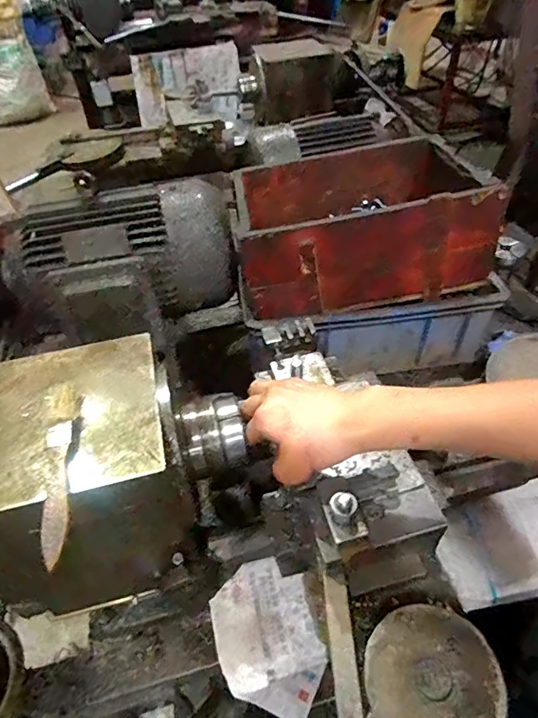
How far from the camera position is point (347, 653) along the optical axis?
0.36 metres

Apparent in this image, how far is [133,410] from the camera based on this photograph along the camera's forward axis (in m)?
0.38

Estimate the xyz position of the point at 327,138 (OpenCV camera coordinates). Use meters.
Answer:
(0.117, -0.444, 0.941)

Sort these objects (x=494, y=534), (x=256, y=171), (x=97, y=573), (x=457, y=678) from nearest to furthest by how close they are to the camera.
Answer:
(x=457, y=678)
(x=97, y=573)
(x=494, y=534)
(x=256, y=171)

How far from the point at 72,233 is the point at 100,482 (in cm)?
40.9

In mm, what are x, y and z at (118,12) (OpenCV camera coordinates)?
(-738, -1703, 2302)

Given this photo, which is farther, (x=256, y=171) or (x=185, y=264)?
(x=256, y=171)

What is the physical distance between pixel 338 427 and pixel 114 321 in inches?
14.40

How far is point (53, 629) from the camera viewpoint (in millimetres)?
531

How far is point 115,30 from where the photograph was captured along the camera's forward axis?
2.33 m

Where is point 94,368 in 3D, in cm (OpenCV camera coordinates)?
(-15.4, 0.8, 41.1)

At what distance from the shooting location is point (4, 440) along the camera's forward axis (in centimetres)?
35.9

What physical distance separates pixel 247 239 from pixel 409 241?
22.0cm

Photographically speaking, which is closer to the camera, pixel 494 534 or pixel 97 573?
pixel 97 573

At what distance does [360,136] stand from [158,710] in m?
1.00

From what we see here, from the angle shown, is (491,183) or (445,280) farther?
(445,280)

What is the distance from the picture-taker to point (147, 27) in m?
2.27

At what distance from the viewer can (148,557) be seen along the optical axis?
0.47m

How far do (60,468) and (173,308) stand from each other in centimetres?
33.1

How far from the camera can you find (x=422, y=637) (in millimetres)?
366

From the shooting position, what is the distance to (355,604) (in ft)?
1.32

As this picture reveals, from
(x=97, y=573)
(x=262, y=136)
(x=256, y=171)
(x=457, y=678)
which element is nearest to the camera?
(x=457, y=678)

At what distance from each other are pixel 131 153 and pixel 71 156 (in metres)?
0.14
